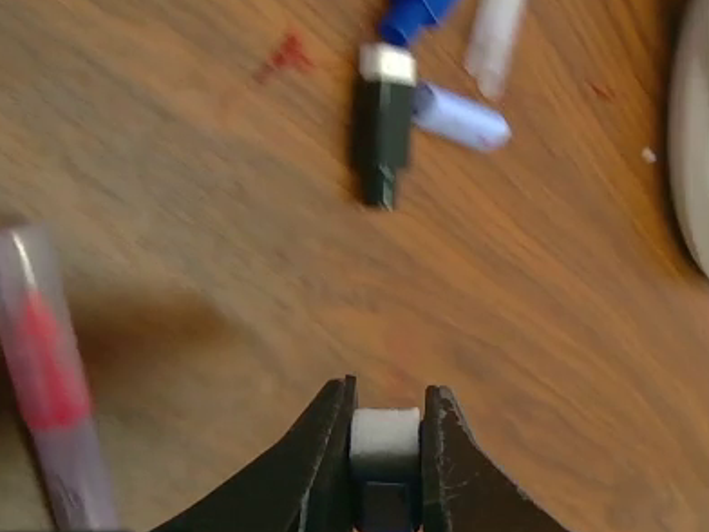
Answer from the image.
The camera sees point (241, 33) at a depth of 16.3 cm.
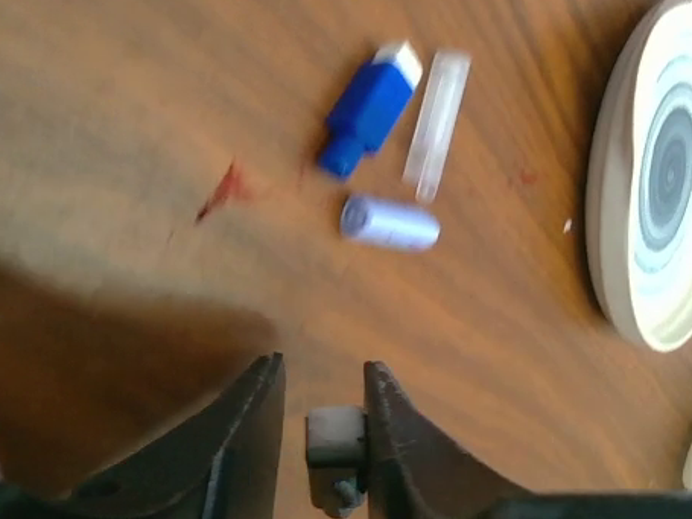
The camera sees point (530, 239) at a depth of 24.2 cm.
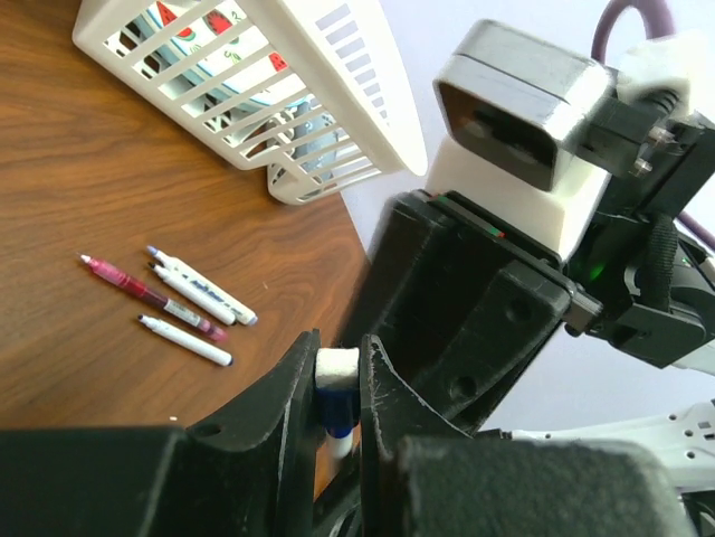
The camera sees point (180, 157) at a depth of 37.4 cm.
